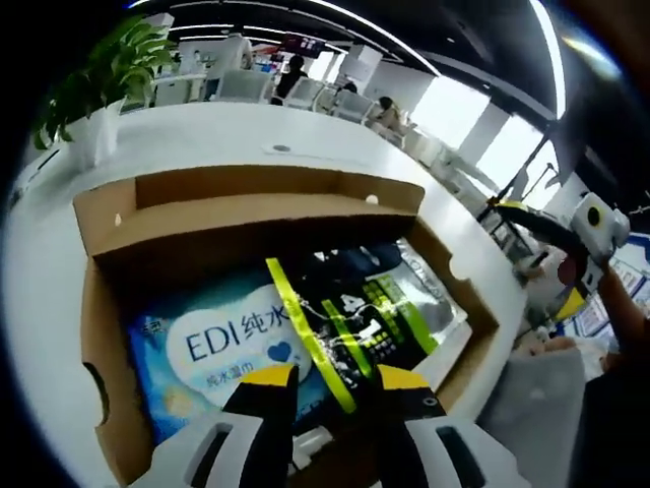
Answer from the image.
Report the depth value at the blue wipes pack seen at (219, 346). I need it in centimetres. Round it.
roughly 12 centimetres
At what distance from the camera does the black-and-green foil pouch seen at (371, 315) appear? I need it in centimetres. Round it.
roughly 15 centimetres
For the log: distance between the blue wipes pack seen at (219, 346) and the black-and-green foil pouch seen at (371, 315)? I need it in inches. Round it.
roughly 4 inches
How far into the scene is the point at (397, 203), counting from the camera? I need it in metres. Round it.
roughly 0.25 metres
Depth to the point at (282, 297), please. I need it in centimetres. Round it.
roughly 13 centimetres
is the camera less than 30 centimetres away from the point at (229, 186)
yep
